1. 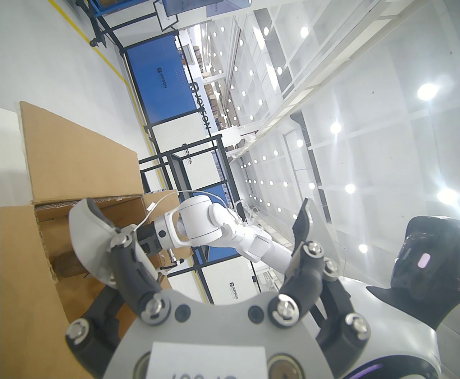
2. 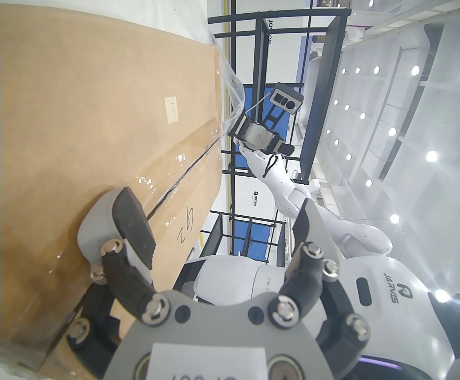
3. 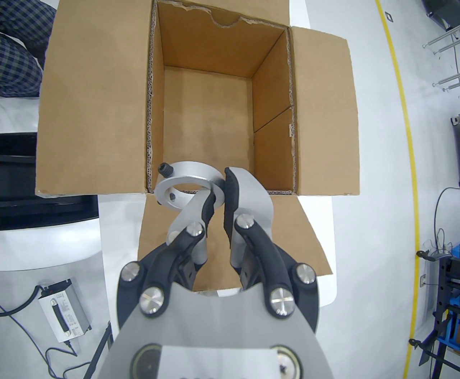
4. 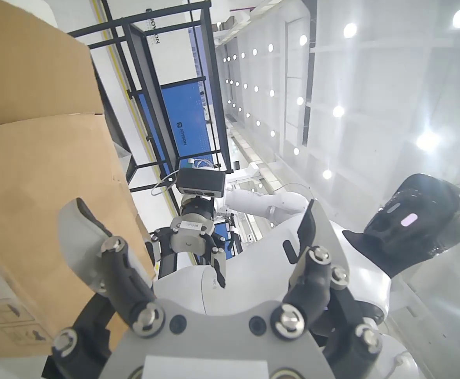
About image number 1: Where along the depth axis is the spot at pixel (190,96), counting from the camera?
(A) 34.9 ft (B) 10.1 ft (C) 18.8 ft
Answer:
(B) 10.1 ft
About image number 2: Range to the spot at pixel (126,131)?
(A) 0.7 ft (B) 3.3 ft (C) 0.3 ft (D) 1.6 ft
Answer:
(C) 0.3 ft
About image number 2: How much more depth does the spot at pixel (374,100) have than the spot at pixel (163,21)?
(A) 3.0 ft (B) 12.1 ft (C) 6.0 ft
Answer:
(B) 12.1 ft
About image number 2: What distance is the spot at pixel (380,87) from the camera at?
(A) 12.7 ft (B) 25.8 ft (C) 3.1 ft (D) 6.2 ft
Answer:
(A) 12.7 ft
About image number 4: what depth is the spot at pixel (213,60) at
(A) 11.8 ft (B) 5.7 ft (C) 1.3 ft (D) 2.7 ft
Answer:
(D) 2.7 ft
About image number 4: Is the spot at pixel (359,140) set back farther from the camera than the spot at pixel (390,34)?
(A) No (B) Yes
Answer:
(B) Yes
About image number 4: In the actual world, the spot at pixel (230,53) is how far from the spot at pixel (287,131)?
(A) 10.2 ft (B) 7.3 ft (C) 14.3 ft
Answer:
(A) 10.2 ft
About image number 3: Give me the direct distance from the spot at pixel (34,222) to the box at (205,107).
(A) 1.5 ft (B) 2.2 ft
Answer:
(B) 2.2 ft
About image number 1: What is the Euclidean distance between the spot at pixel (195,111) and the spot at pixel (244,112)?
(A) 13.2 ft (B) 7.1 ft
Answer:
(A) 13.2 ft
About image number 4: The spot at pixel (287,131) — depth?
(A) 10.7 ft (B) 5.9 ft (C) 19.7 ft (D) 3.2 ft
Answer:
(C) 19.7 ft
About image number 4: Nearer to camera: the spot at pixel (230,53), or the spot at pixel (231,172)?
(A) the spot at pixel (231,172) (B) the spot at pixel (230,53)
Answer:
(A) the spot at pixel (231,172)
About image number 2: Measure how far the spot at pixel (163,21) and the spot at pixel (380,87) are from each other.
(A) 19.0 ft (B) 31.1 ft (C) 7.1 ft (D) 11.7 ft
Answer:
(A) 19.0 ft
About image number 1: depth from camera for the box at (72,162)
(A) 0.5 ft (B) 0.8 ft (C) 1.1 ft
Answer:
(B) 0.8 ft
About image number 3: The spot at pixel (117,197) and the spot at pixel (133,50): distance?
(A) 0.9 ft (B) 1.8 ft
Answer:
(A) 0.9 ft
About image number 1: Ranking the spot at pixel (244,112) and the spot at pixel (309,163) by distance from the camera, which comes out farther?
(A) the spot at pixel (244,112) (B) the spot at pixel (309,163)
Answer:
(A) the spot at pixel (244,112)
